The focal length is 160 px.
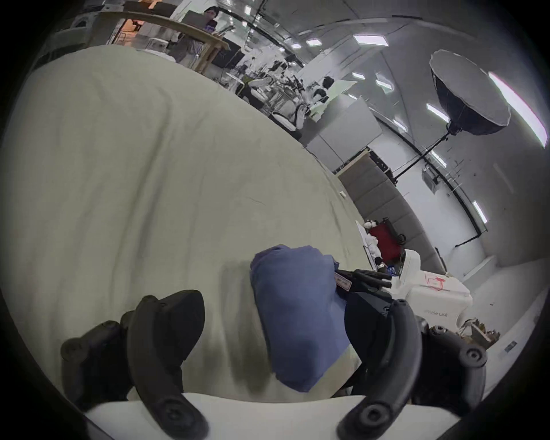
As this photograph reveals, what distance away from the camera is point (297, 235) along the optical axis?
0.312 m

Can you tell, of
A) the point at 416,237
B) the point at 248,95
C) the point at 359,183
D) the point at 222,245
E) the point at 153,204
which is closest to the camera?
the point at 153,204

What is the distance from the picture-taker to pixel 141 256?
0.108 m

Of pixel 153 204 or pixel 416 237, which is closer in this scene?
pixel 153 204

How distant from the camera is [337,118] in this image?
2.606 metres

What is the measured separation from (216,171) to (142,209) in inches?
5.55

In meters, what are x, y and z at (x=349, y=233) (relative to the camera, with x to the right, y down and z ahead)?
(0.295, 0.051, 0.613)

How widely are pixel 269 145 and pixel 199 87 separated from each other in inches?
14.50

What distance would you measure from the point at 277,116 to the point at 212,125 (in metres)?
2.746

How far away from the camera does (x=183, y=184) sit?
0.184 m

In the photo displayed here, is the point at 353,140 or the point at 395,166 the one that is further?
the point at 395,166

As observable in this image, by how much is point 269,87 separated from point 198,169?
3.873m

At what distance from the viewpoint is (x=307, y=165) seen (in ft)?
2.471

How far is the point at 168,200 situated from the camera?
15.7 cm

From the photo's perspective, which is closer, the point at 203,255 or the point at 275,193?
the point at 203,255

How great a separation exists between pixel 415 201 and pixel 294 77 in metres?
6.075

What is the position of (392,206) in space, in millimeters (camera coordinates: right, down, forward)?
(813, -97, 942)

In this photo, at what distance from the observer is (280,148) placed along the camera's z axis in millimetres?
591

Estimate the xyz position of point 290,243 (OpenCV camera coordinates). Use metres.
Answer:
(0.026, 0.041, 0.281)

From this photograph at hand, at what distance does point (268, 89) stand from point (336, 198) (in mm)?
3515

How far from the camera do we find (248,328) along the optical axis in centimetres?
13.9

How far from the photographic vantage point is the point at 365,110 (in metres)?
2.425

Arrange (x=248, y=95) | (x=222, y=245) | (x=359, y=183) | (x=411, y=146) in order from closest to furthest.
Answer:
(x=222, y=245) < (x=359, y=183) < (x=248, y=95) < (x=411, y=146)
